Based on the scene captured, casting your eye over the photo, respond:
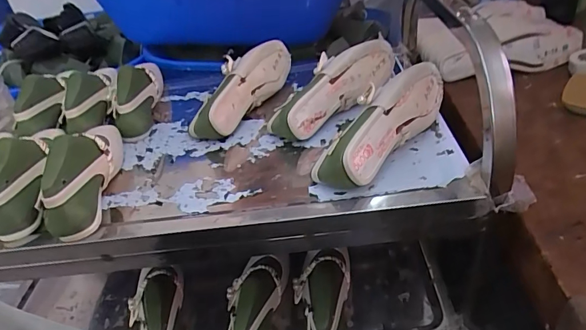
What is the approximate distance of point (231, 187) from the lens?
0.552 metres

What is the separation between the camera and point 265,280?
670mm

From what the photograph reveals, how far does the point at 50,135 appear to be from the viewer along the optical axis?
0.682m

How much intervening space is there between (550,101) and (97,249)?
0.665 meters

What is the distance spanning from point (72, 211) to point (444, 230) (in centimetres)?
42.4

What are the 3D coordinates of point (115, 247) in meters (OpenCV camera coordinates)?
(-0.212, 0.099, 0.505)

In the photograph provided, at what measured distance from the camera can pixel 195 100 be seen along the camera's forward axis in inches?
31.30

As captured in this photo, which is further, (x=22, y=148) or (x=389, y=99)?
(x=22, y=148)

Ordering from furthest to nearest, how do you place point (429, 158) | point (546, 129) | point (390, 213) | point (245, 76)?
1. point (245, 76)
2. point (546, 129)
3. point (429, 158)
4. point (390, 213)

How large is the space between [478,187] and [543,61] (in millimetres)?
373

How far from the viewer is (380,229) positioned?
0.480m

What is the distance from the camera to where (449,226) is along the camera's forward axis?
47.8cm

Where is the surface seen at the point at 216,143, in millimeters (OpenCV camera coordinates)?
(-117, -34, 646)

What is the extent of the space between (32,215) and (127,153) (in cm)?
18.3

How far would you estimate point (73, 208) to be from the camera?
481 mm

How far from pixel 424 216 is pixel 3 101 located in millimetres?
897

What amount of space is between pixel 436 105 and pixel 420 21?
0.232 metres

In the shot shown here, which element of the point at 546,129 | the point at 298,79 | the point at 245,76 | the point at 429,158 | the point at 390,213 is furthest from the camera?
the point at 298,79

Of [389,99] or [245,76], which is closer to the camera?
[389,99]

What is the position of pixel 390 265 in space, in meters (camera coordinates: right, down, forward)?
(0.174, 0.178, 0.752)

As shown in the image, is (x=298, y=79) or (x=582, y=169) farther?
(x=298, y=79)

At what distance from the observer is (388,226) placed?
1.563 ft

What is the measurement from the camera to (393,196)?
478mm
